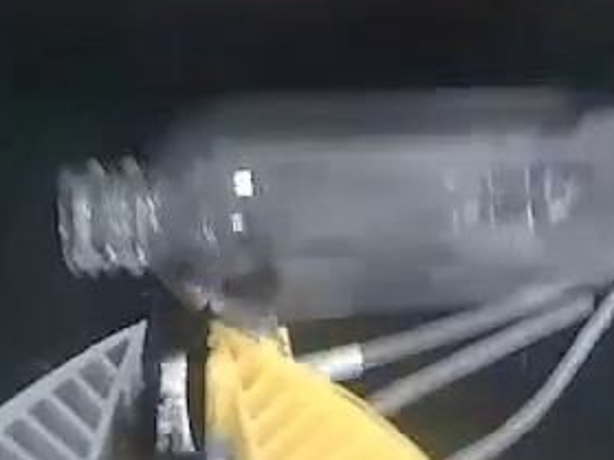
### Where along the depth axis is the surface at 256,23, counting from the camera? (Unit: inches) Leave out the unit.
8.4

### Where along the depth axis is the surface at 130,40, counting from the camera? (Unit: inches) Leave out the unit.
8.1

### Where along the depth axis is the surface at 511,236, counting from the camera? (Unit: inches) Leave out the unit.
7.9

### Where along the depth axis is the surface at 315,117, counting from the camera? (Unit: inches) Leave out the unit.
7.9

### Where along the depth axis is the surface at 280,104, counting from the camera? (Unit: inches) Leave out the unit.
8.3

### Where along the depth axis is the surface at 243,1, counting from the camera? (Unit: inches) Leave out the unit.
8.4

